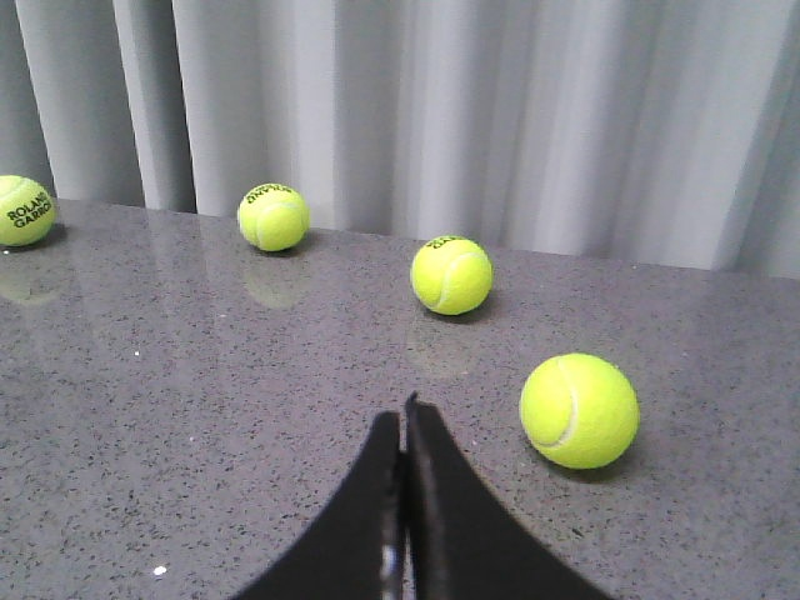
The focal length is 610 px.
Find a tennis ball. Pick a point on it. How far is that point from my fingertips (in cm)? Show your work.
Where the fingertips would meet: at (411, 454), depth ≈ 11.7 cm
Tennis ball: at (578, 410), depth ≈ 34.4 cm
Forward = object depth − fingertip depth = 34.4 − 11.7 = 22.7 cm
Right of the fingertips ≈ 9.8 cm
Down from the fingertips ≈ 3.8 cm
Distance = √(forward² + right² + down²) = √(22.7² + 9.8² + 3.8²) = 25.0 cm
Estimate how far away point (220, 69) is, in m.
0.637
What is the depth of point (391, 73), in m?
0.626
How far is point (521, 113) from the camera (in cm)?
62.4
